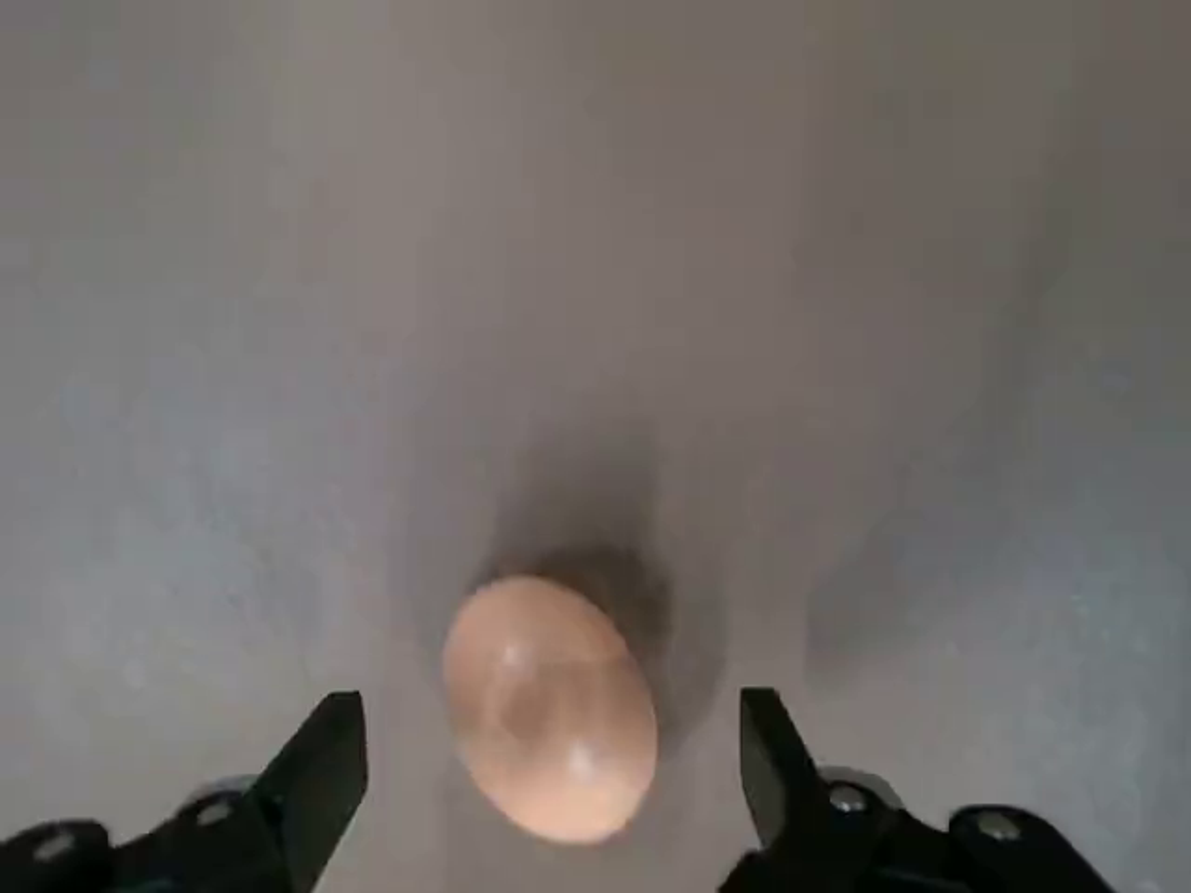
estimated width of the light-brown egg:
4.5 centimetres
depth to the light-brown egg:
15.0 centimetres
